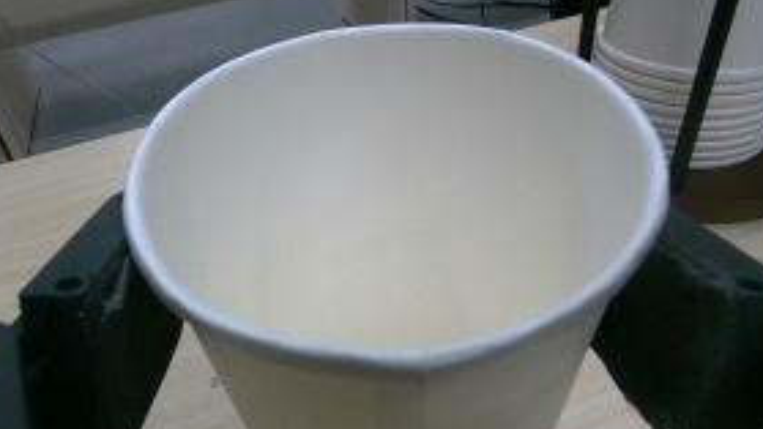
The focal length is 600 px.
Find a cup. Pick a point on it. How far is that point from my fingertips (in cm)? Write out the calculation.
Where the fingertips would meet: at (381, 214), depth ≈ 11.4 cm
Cup: at (397, 189), depth ≈ 11.1 cm
Forward = object depth - fingertip depth = 11.1 - 11.4 = -0.3 cm
Right of the fingertips ≈ 0.3 cm
Down from the fingertips ≈ -0.5 cm
Distance = √(forward² + right² + down²) = √((-0.3)² + 0.3² + (-0.5)²) = 0.7 cm
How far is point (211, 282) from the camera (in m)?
0.089
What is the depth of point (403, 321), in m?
0.127
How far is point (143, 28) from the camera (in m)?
2.462
